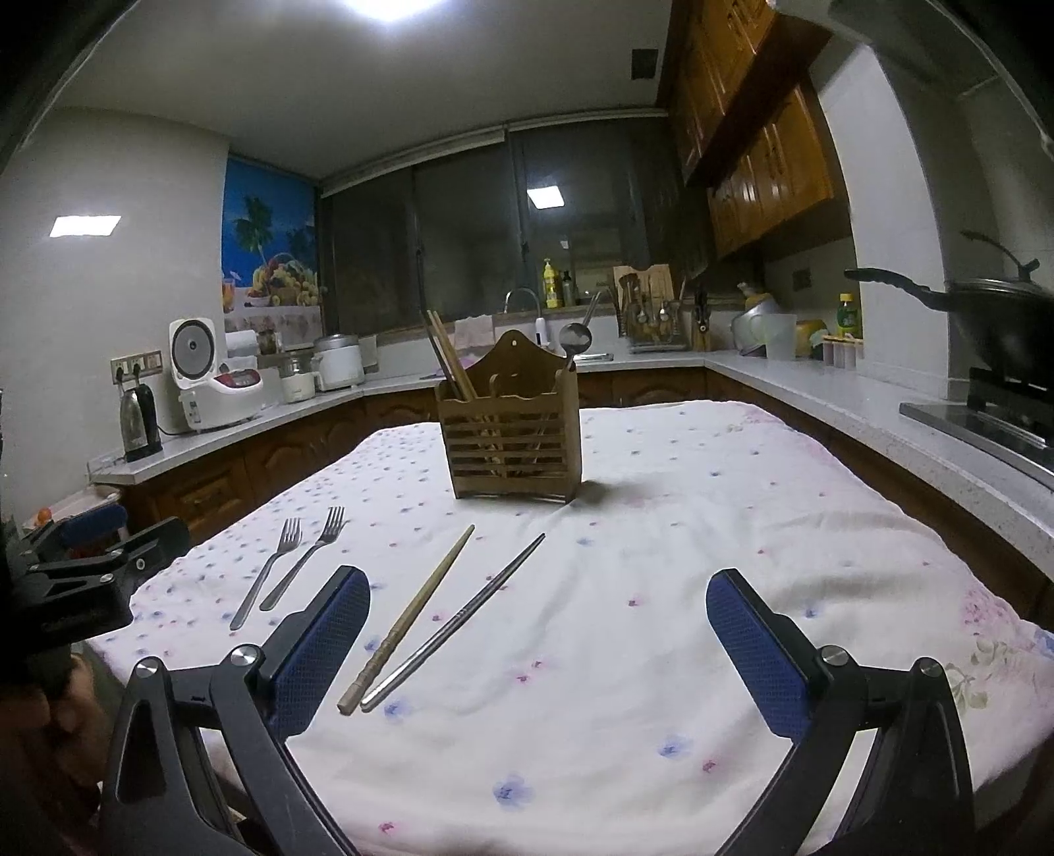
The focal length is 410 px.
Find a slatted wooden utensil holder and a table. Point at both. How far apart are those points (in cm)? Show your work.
Slatted wooden utensil holder: pixel (514, 434), depth ≈ 42.5 cm
Table: pixel (724, 527), depth ≈ 32.4 cm
Offset across the image ≈ 20.6 cm
Depth offset = 42.5 − 32.4 = 10.1 cm
Total distance = √(offset across the image² + depth offset²) = √(20.6² + 10.1²) = 22.9 cm
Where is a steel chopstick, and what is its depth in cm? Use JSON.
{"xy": [460, 619], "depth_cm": 25.2}
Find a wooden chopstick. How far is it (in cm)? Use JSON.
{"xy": [409, 619], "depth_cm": 25.0}
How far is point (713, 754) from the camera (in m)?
0.13
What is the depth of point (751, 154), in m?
1.01
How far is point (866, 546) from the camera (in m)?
0.24
